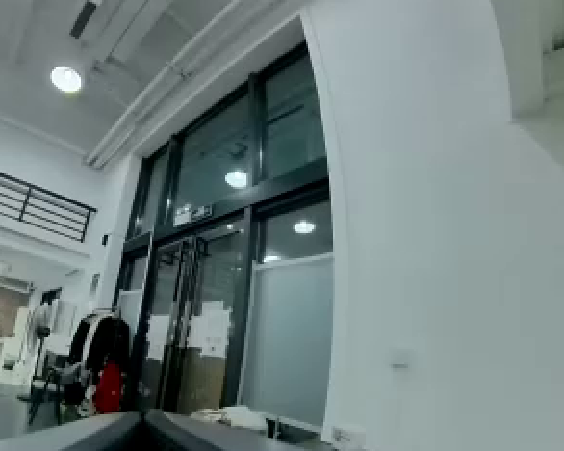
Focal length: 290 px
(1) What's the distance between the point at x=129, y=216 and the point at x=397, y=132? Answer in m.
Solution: roughly 4.32 m
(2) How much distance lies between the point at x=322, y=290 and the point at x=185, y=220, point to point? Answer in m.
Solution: roughly 1.98 m
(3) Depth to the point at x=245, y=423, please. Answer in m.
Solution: roughly 1.74 m
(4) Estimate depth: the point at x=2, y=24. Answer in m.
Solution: roughly 3.18 m
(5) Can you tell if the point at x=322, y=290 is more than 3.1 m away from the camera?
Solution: no
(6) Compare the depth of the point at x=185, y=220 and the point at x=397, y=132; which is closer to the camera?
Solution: the point at x=397, y=132
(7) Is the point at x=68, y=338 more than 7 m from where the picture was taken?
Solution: no
